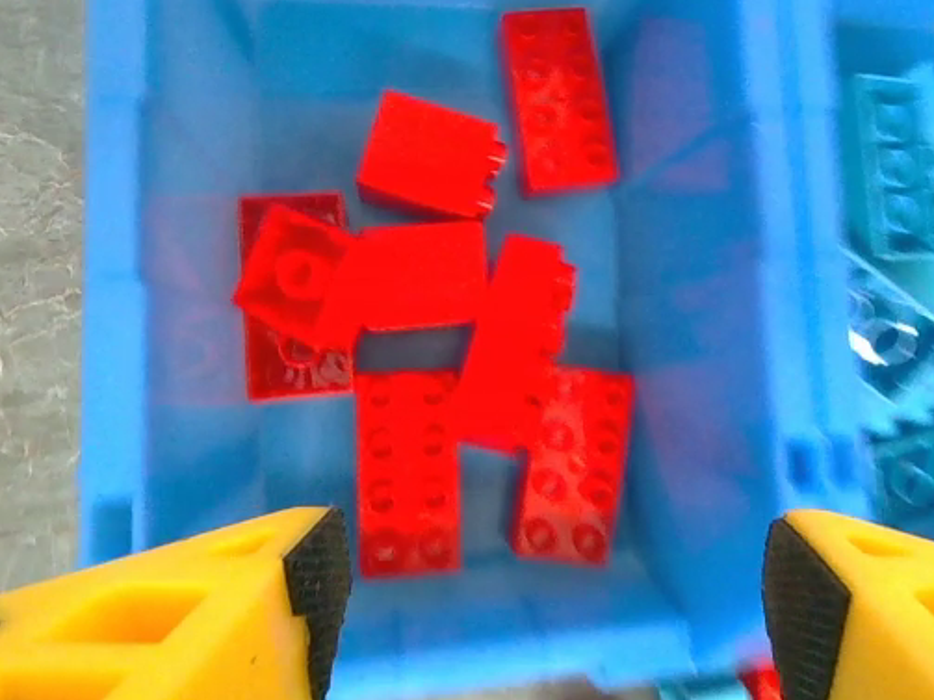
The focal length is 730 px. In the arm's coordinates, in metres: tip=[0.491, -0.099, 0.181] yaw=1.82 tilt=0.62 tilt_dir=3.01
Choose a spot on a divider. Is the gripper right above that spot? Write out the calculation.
Divider: pixel (762, 197)
Going straight down, the gripper lands at: (447, 437)
Offset right in the image ~ 0.063 m
Offset up in the image ~ 0.060 m
Image right, in the arm's axes = (cos(yaw), sin(yaw)) = (cos(1.82), sin(1.82)) = (-0.247, 0.969)
Image up, in the arm's axes = (-sin(yaw), cos(yaw)) = (-0.969, -0.247)
Move = offset right * image right + offset up * image up = 0.063 * (-0.247, 0.969) + 0.060 * (-0.969, -0.247) = (-0.074, 0.046) m
Target = tip + move = (0.491, -0.099) + (-0.074, 0.046) = (0.417, -0.053) m
Distance to move = sqrt((-0.074)**2 + 0.046**2) = 0.087 m
Lined up (within 0.02 m)? 0.087 >= 0.02, so no
